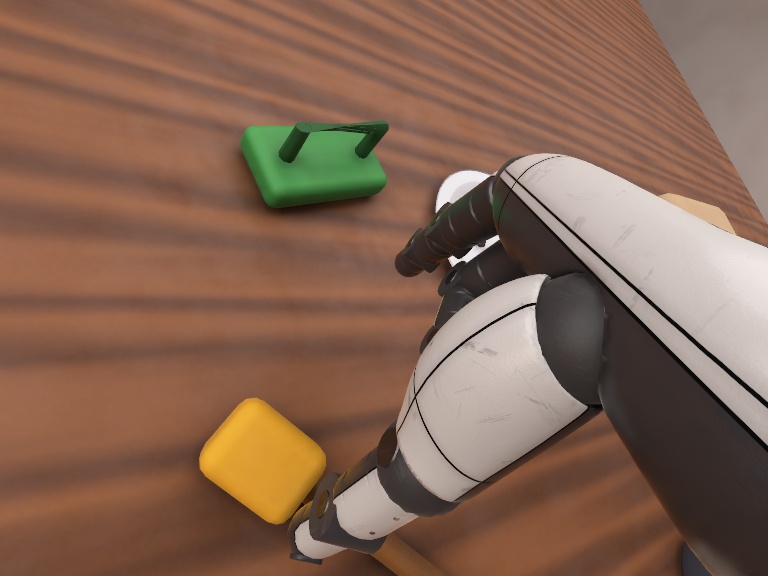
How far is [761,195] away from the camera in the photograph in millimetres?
2715

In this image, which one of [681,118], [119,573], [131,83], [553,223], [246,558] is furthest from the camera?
[681,118]

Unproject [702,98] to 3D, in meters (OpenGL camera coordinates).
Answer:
(2.183, 1.299, -2.963)

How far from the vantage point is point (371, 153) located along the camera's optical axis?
35.9 cm

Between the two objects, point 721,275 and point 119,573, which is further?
point 119,573

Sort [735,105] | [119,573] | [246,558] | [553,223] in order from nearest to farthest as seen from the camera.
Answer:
[553,223] < [119,573] < [246,558] < [735,105]

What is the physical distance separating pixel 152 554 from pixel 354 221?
0.812 feet

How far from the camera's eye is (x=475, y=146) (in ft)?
1.658

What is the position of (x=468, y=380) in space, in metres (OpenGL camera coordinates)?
(0.021, -0.023, -0.106)

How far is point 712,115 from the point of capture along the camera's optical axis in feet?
9.574

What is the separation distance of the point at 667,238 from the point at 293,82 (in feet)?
1.180

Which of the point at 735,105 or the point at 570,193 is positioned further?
the point at 735,105

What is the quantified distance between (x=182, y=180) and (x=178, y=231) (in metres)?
0.038

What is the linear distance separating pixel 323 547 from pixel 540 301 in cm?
13.2

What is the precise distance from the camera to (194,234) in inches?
10.68

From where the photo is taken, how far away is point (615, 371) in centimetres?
8.6

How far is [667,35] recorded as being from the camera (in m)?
3.133

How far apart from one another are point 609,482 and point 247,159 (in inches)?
16.52

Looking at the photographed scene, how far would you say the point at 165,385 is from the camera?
0.229 metres

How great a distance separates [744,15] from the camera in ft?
9.115

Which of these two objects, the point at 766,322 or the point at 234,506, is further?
the point at 234,506

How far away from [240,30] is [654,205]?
378 mm

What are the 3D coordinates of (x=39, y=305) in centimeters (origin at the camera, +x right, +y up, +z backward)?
(-16.9, -0.9, -21.2)
